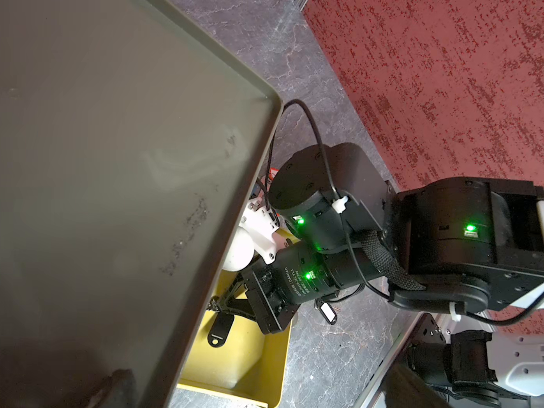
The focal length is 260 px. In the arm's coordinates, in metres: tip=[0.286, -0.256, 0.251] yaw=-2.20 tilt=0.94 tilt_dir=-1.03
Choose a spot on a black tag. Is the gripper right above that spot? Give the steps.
Black tag: at (220, 327)
Going straight down, the gripper lands at: (226, 371)
Gap right in the picture: about 0.069 m (as if seen from straight overhead; perspective puts the point's pixel left of the landing spot)
Gap up in the picture: about 0.026 m
Picture right, in the arm's axes = (cos(yaw), sin(yaw)) = (cos(-2.20), sin(-2.20)) = (-0.589, -0.808)
Picture up, in the arm's axes = (-sin(yaw), cos(yaw)) = (0.808, -0.589)
Move = gap right * picture right + gap up * picture up = 0.069 * (-0.589, -0.808) + 0.026 * (0.808, -0.589) = (-0.020, -0.071) m
Target = tip + move = (0.286, -0.256) + (-0.020, -0.071) = (0.266, -0.327) m
Distance to move = sqrt((-0.020)^2 + (-0.071)^2) = 0.074 m
Lined up (within 0.02 m)? 0.074 >= 0.02, so no
